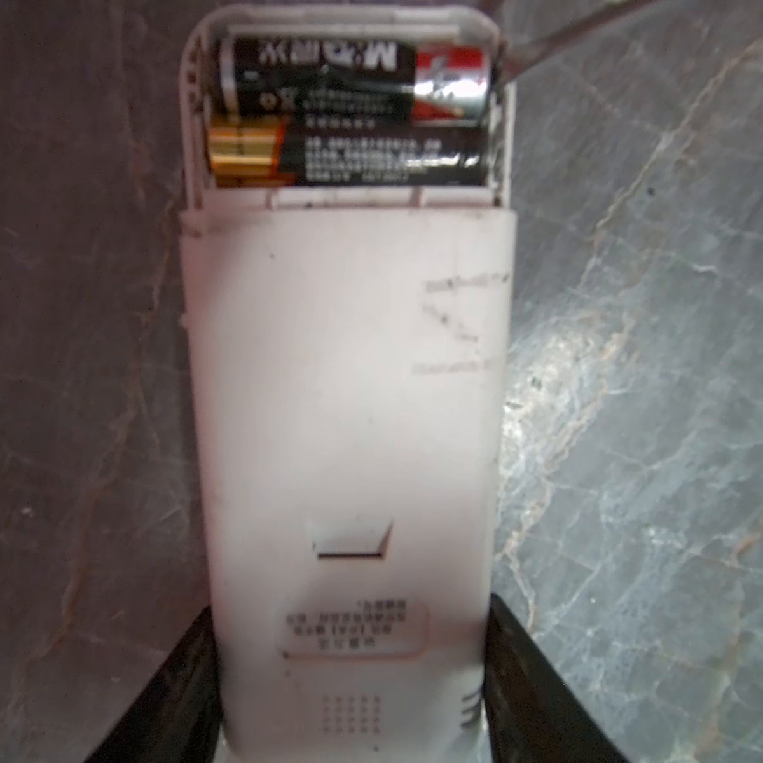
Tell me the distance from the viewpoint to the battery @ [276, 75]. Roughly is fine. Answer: 7 cm
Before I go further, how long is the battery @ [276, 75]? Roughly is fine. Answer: 4 cm
